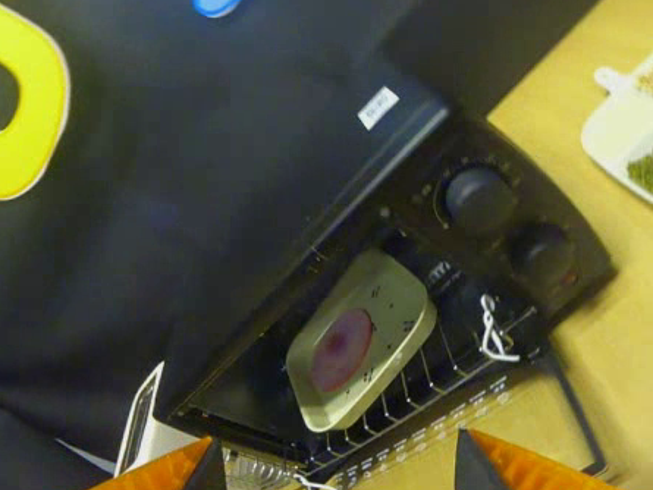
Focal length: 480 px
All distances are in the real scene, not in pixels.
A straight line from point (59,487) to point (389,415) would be 0.846 m long.
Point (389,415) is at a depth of 0.319 m.
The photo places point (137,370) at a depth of 0.716 m.
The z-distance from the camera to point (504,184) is 0.220 m.
